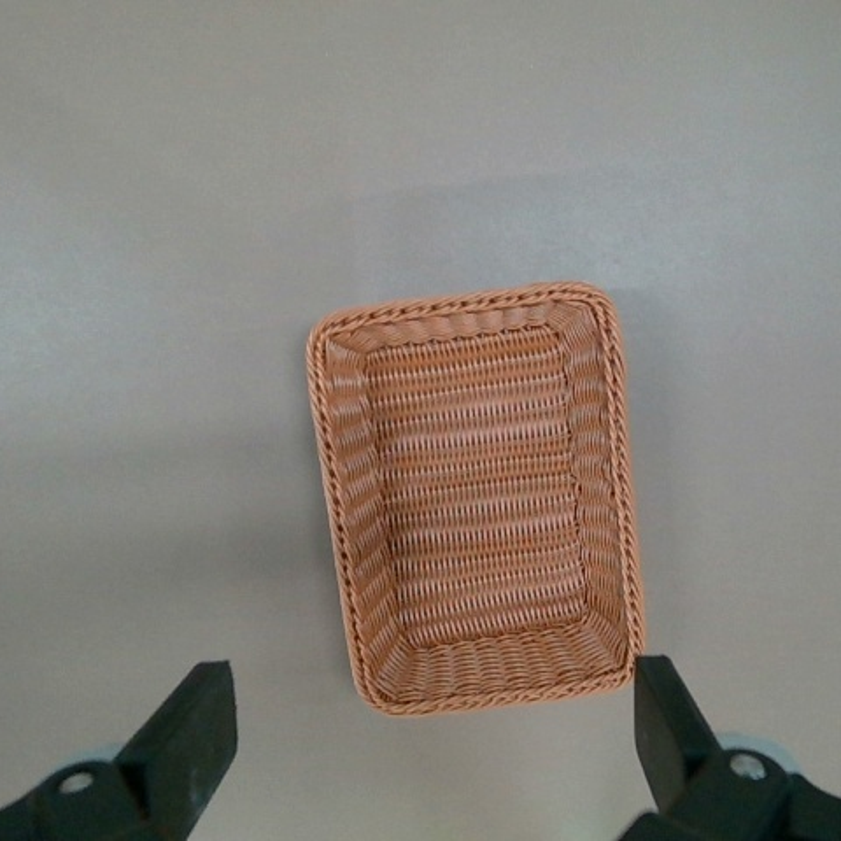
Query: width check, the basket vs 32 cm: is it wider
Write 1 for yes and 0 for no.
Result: 0
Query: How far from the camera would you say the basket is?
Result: It's roughly 58.6 cm from the lens.
